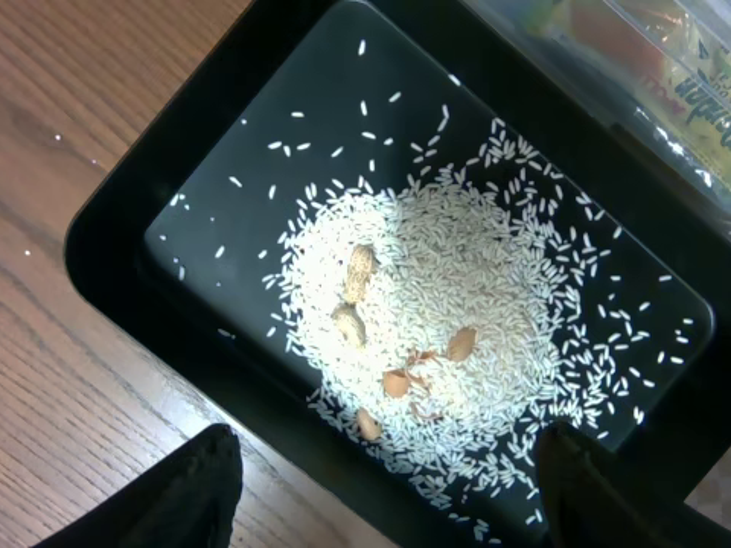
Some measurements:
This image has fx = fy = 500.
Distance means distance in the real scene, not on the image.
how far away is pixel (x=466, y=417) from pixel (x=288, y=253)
12 centimetres
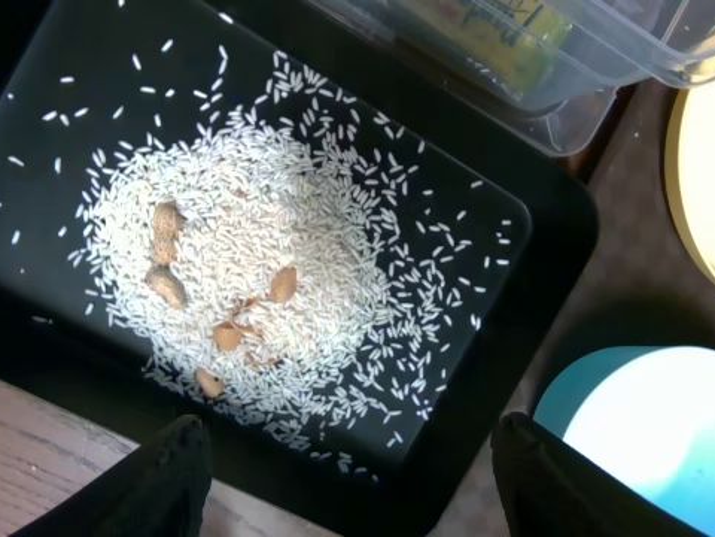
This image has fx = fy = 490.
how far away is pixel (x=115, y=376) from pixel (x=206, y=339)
4 centimetres
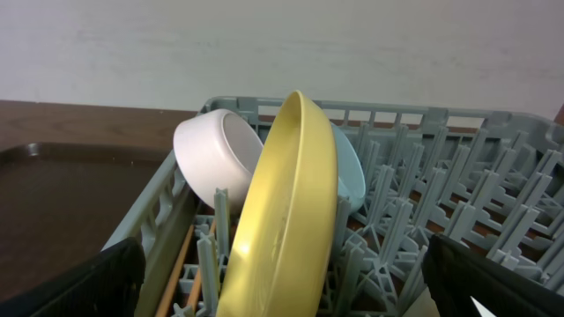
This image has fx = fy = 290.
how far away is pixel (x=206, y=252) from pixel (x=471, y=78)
61 centimetres
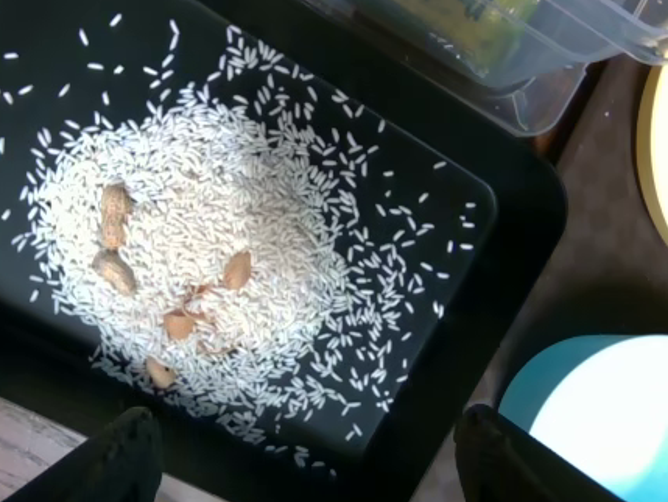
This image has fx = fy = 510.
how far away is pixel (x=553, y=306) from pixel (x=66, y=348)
24 centimetres
